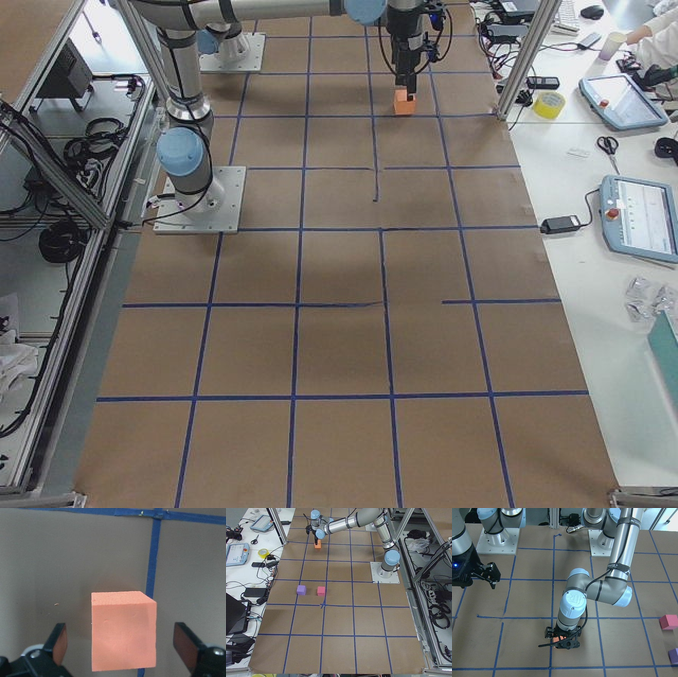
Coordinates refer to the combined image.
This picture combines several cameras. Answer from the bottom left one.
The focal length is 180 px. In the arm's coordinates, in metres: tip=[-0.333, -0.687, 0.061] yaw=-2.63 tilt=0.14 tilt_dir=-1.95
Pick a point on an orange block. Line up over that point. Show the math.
Orange block: at (123, 631)
Where the gripper would land: (119, 628)
Offset right in the picture ≈ 0.003 m
Offset up in the picture ≈ -0.003 m
Picture right, in the arm's axes = (cos(yaw), sin(yaw)) = (cos(-2.63), sin(-2.63)) = (-0.872, -0.490)
Picture up, in the arm's axes = (-sin(yaw), cos(yaw)) = (0.490, -0.872)
Move = offset right · picture right + offset up · picture up = 0.003 · (-0.872, -0.490) + (-0.003) · (0.490, -0.872) = (-0.004, 0.001) m
New position = tip + move = (-0.333, -0.687) + (-0.004, 0.001) = (-0.337, -0.686) m
Length of the move = √((-0.004)² + 0.001²) = 0.004 m
Lined up before moving (within 0.02 m)? 0.004 < 0.02, so yes
